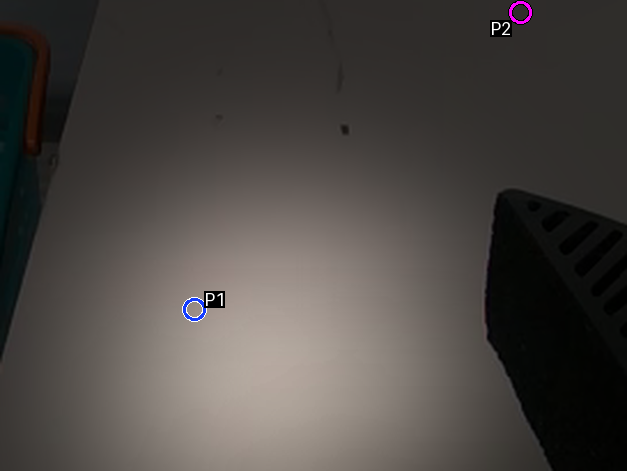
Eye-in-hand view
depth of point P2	472 mm
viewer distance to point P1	347 mm
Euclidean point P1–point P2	246 mm
